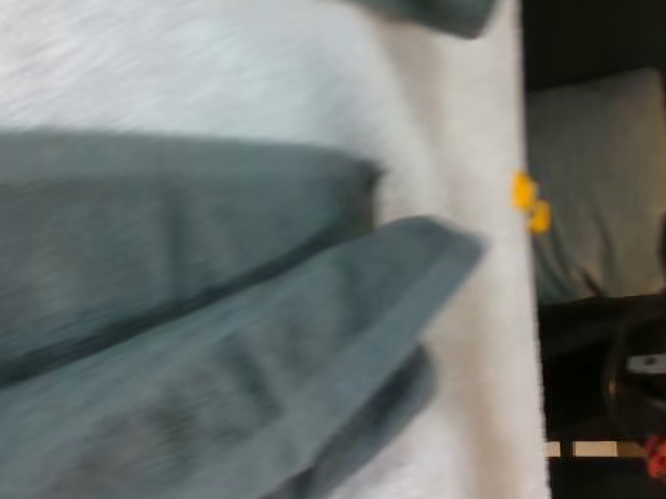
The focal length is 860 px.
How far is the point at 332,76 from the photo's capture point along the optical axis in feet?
1.140

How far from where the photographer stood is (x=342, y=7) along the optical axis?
0.357 meters

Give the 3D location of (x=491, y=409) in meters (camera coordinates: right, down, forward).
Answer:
(0.094, 0.095, 0.507)

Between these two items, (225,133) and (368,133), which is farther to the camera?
(368,133)

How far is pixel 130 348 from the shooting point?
0.219m

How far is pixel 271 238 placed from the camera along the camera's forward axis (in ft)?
0.949

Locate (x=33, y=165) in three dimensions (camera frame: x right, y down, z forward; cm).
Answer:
(-7.2, -2.0, 20.9)

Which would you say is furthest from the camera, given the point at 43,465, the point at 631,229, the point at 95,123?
the point at 631,229

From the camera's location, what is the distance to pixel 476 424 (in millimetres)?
482

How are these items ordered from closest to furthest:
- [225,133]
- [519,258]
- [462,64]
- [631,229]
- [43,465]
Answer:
[43,465] < [225,133] < [462,64] < [519,258] < [631,229]

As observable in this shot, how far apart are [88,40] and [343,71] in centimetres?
14.5

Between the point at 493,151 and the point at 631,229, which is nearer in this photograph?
the point at 493,151

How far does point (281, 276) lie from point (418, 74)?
0.174 metres

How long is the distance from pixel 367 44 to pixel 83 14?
16.8 cm

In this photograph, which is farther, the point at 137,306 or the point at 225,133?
the point at 225,133

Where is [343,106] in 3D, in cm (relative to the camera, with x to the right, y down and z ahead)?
(0.4, -5.9, 35.5)

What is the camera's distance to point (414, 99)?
1.365ft

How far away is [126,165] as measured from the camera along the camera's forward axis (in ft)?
0.776

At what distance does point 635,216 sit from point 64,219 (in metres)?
0.769

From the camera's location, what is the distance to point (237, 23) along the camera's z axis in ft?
0.953

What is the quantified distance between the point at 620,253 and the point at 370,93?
1.878ft

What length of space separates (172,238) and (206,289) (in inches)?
0.79

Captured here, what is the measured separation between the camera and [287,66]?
318 millimetres
